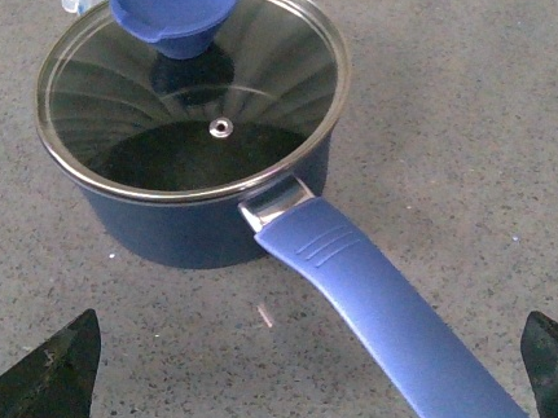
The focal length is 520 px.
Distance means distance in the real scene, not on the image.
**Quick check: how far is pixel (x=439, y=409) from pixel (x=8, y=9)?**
Approx. 19.4 in

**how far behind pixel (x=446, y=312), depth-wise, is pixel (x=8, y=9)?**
Approx. 6.7 in

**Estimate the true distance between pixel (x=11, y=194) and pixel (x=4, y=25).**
Approx. 7.9 in

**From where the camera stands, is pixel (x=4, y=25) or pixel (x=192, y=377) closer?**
Pixel (x=192, y=377)

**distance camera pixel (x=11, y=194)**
Approx. 13.8 in

